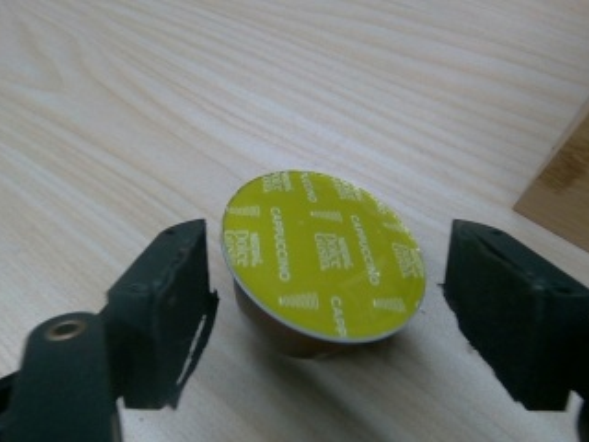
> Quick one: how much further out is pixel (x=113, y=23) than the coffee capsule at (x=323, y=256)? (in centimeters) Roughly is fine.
about 13 cm
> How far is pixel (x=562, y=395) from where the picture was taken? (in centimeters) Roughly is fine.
about 7 cm
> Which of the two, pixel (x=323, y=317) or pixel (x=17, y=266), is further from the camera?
pixel (x=17, y=266)
